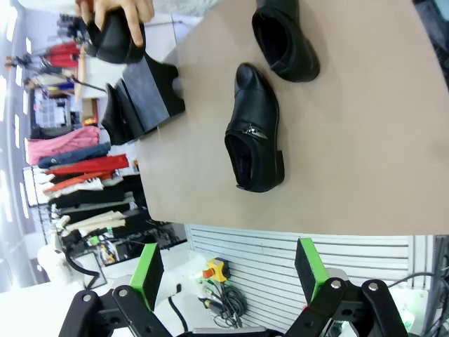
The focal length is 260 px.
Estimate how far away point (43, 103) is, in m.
4.662
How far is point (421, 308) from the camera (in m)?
0.392
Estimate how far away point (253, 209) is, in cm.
61.0
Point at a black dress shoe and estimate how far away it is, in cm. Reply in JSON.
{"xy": [251, 133], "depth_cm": 47.2}
